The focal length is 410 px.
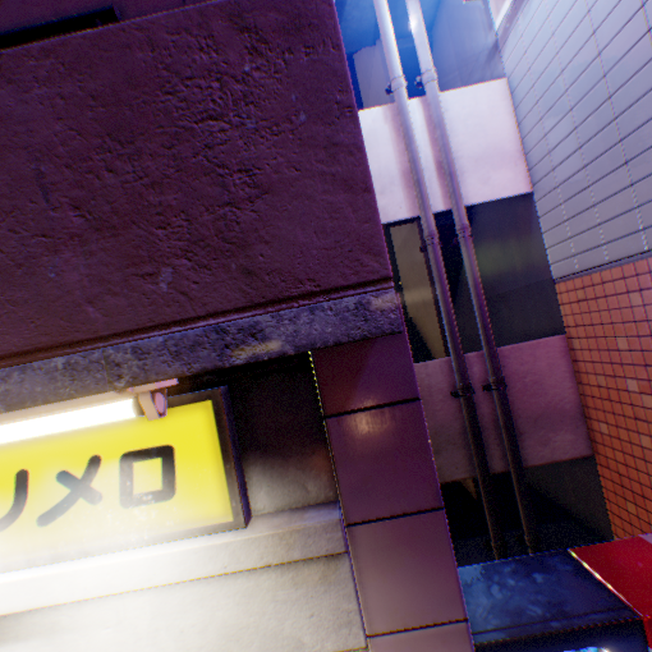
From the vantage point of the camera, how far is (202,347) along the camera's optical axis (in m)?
1.36

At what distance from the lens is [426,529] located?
2.19 meters

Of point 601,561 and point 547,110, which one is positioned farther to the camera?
point 547,110

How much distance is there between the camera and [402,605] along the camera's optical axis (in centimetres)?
217

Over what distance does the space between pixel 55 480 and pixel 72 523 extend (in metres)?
0.26

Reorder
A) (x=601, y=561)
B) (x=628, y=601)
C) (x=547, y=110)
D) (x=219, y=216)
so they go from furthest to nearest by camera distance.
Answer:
(x=547, y=110) → (x=601, y=561) → (x=628, y=601) → (x=219, y=216)

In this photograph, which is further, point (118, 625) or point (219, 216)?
point (118, 625)

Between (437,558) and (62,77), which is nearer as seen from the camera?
(62,77)

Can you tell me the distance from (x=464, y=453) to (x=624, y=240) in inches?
156

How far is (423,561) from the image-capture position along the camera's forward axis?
2.18 metres

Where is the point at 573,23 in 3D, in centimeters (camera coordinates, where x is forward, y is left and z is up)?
(539, -322, 394)

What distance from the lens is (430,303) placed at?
1019 cm

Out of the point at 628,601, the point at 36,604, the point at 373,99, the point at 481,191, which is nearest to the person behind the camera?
the point at 36,604

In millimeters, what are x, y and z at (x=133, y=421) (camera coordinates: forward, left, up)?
(2257, 1072, -529)

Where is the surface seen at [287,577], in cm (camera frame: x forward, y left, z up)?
(217, 21, -133)

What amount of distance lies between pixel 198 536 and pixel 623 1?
6606 mm

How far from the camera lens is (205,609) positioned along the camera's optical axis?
7.12 feet

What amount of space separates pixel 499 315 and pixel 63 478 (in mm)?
9314

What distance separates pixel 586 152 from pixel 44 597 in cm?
722

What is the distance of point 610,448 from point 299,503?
620 cm

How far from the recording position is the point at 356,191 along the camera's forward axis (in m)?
1.34

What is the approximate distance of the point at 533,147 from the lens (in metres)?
6.87

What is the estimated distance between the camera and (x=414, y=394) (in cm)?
222
